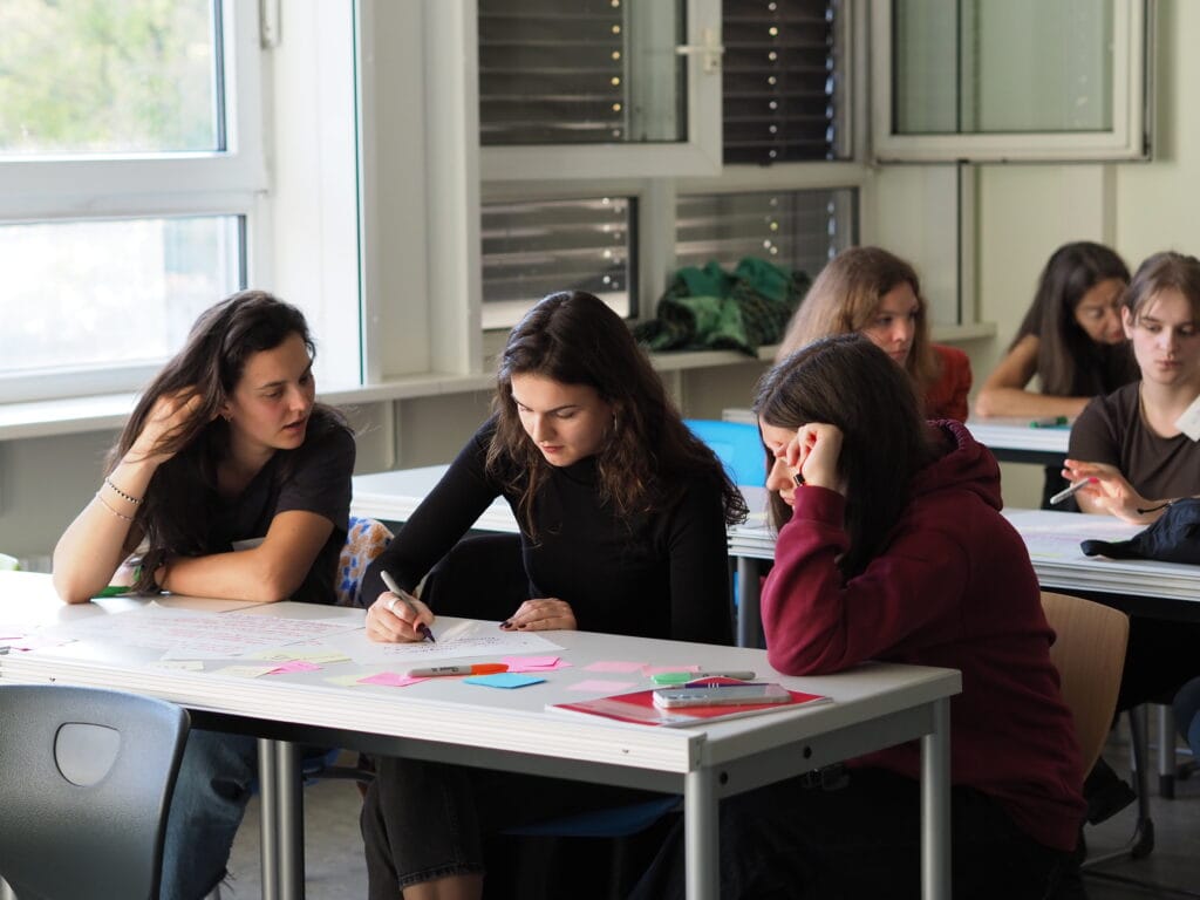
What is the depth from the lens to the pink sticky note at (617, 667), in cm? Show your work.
Opposite edges: (586, 667), (646, 668)
Actual size parallel to the image plane ≈ 7.4 cm
Size in pixels = √((646 − 586)² + (668 − 667)²) = 60 px
Focal length ≈ 3140 px
Depth = focal length × actual size / size in pixels = 3140 × 7.4 / 60 = 387.3 cm
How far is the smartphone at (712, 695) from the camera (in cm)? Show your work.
Opposite edges: (652, 699), (788, 691)
Actual size parallel to the image plane ≈ 15.0 cm
Size in pixels = √((788 − 652)² + (699 − 691)²) = 136 px
Depth = focal length × actual size / size in pixels = 3140 × 15.0 / 136 = 346.3 cm
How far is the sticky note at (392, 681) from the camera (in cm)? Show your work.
Opposite edges: (357, 680), (427, 680)
Actual size parallel to the image plane ≈ 8.2 cm
Size in pixels = 427 − 357 = 70 px
Depth = focal length × actual size / size in pixels = 3140 × 8.2 / 70 = 367.8 cm
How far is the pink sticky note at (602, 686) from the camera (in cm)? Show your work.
Opposite edges: (570, 685), (633, 689)
Actual size parallel to the image plane ≈ 7.4 cm
Size in pixels = √((633 − 570)² + (689 − 685)²) = 63 px
Depth = focal length × actual size / size in pixels = 3140 × 7.4 / 63 = 368.8 cm
